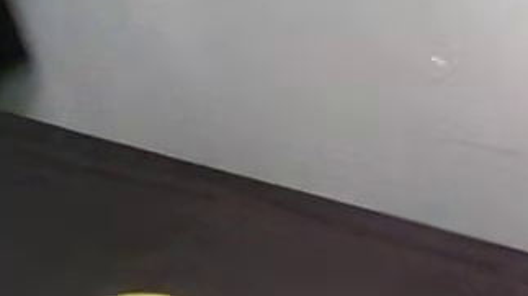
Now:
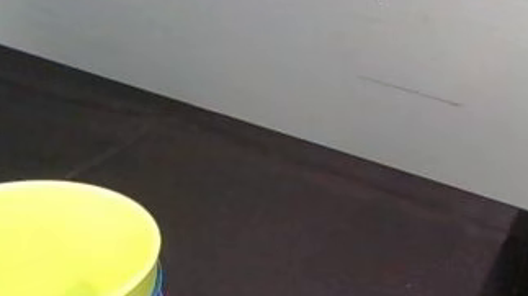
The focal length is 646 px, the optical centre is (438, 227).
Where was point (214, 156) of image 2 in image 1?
[284, 231]
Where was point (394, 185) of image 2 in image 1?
[449, 248]
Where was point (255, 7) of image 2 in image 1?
[319, 75]
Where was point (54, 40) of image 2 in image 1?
[143, 117]
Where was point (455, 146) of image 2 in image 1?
[513, 193]
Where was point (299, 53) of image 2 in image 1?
[361, 114]
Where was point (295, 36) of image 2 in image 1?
[356, 100]
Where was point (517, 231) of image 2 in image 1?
out of view
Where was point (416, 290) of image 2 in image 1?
out of view
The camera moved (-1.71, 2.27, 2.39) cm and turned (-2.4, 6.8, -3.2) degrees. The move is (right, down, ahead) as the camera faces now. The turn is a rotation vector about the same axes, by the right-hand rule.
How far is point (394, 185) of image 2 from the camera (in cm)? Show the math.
Same point in image 1: (449, 248)
Lens distortion: small
Corrected for the turn = (449, 248) rotated by (2.4, -6.8, 3.2) degrees = (372, 219)
Parallax in y = 219 - 185 = 34 px
Pixels from centre = 219 - 227 = -8 px
Depth = (focal length * move down - pixels from centre * move ahead) / parallax = (646 * 2.27 - (-8) * 2.39) / 34 = (1466.42 - (-19.12)) / 34 = 1485.54 / 34 = 43.7 cm
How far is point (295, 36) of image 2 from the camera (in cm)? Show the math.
Same point in image 1: (356, 100)
Lens distortion: small
Corrected for the turn = (356, 100) rotated by (2.4, -6.8, 3.2) degrees = (284, 62)
Parallax in y = 62 - 36 = 26 px
Pixels from centre = 62 - 227 = -165 px
Depth = (focal length * move down - pixels from centre * move ahead) / parallax = (646 * 2.27 - (-165) * 2.39) / 26 = (1466.42 - (-394.35)) / 26 = 1860.77 / 26 = 71.6 cm
